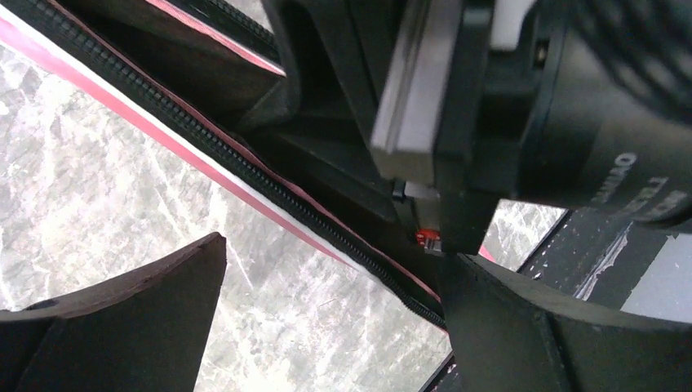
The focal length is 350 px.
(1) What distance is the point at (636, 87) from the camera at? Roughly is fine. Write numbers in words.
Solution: Fifty millimetres.
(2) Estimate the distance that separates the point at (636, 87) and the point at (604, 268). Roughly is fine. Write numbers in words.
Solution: Four hundred thirty-nine millimetres.
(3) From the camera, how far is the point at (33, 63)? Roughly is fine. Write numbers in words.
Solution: Two hundred eighty-seven millimetres.
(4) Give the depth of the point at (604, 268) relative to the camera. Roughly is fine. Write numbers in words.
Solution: Three hundred ninety-six millimetres.
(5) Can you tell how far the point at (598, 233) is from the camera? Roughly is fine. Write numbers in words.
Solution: Four hundred one millimetres.
